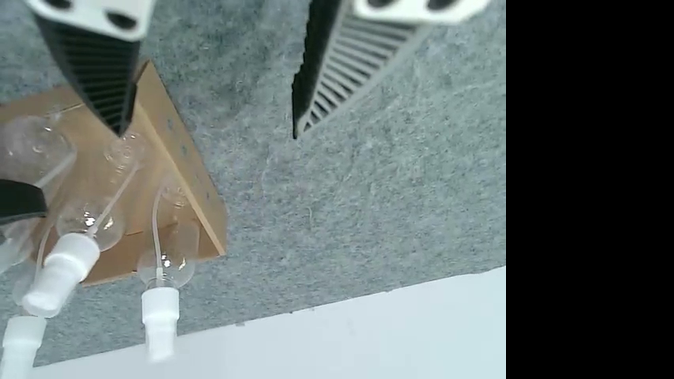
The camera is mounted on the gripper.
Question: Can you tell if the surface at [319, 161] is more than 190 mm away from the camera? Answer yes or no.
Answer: yes

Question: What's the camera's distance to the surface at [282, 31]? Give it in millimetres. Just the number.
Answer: 241

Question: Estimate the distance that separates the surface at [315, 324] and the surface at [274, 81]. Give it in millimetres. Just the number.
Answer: 328

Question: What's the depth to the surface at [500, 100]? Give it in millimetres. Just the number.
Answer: 281

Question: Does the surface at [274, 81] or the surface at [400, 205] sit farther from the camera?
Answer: surface at [400, 205]

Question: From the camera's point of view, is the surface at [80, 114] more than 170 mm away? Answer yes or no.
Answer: yes

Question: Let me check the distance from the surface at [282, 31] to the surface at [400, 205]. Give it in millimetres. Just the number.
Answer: 206

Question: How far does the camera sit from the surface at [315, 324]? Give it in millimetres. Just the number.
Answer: 458

